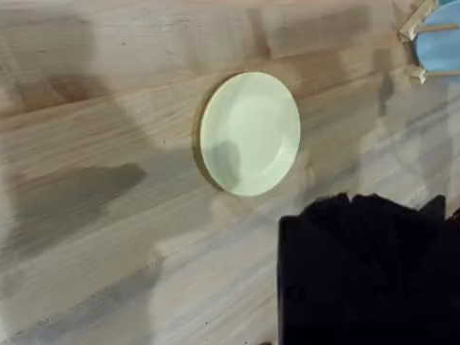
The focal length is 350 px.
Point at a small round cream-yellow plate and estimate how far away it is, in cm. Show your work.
Location: (250, 121)
Edges: (250, 73), (250, 195)
Span in pixels = 195 - 73 = 122 px
Actual span ≈ 11.5 cm
Distance from the camera = focal length * actual span / span in pixels = 350 * 11.5 / 122 = 33.0 cm
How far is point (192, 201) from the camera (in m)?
0.304
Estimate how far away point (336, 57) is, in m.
0.390
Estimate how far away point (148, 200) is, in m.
0.277
